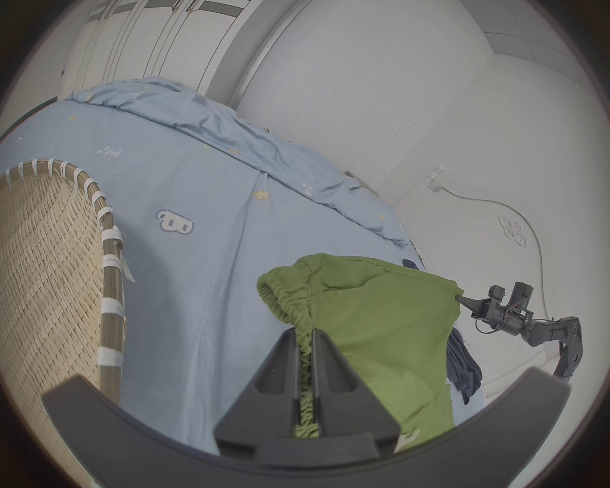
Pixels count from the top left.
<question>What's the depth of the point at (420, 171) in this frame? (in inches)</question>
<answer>46.3 in</answer>
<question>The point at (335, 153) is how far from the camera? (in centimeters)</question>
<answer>136.8 cm</answer>
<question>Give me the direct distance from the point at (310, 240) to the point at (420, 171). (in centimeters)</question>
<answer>144.3 cm</answer>
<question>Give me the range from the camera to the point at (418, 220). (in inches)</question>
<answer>41.4 in</answer>
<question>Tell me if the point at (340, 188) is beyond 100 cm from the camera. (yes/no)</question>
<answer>no</answer>
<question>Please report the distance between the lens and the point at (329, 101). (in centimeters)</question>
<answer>105.9 cm</answer>
